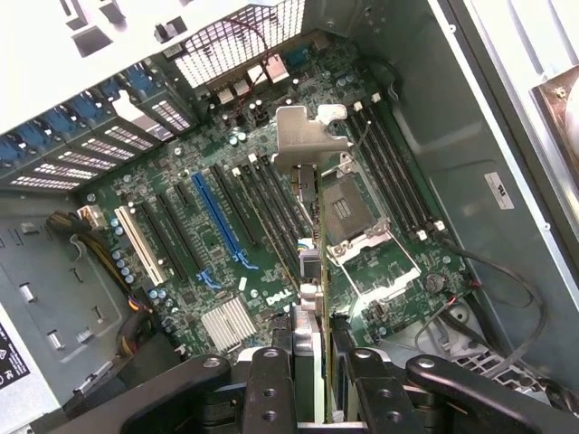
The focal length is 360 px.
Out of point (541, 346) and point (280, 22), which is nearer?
point (280, 22)

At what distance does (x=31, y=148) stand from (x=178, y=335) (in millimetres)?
217

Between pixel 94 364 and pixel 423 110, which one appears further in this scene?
pixel 423 110

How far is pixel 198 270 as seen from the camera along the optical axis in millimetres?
363

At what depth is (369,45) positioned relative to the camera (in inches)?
13.31

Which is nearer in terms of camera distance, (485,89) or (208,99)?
(485,89)

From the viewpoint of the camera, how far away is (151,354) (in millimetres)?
305

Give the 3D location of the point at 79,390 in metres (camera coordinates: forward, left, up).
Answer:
(0.241, 0.143, -0.116)

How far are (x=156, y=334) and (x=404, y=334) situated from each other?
24.9 centimetres

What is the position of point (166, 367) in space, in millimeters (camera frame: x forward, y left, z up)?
(316, 109, -130)

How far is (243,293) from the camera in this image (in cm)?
36.6

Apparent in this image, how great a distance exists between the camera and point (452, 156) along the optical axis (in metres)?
0.301

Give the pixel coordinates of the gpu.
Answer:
[305, 138]

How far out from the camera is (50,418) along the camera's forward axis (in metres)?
0.221

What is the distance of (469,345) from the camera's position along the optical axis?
0.391 meters

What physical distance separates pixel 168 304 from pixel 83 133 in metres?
0.186

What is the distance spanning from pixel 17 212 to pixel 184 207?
13.7 cm

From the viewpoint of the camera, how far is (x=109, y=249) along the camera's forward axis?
0.358 meters
